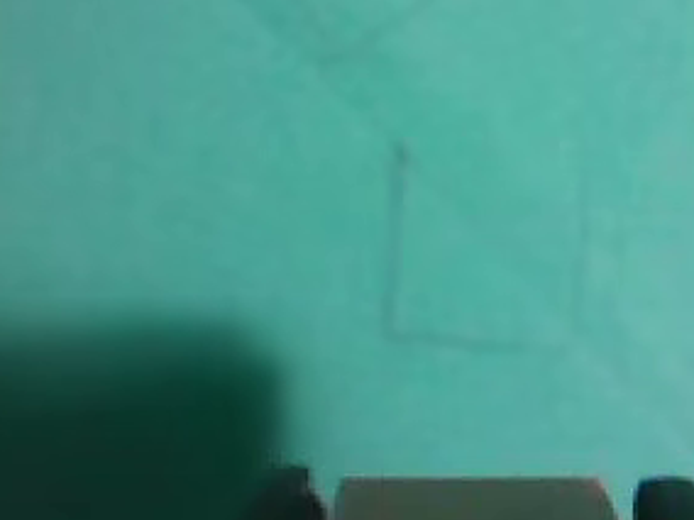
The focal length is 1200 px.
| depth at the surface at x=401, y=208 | 0.179 metres. |
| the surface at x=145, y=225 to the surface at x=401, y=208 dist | 0.038 metres. |
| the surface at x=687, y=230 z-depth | 0.180 metres. |
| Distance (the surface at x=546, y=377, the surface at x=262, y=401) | 0.043 metres. |
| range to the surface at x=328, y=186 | 0.179 metres. |
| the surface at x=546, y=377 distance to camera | 0.183 metres. |
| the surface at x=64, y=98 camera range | 0.178 metres. |
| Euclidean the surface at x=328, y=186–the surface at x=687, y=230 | 0.055 metres. |
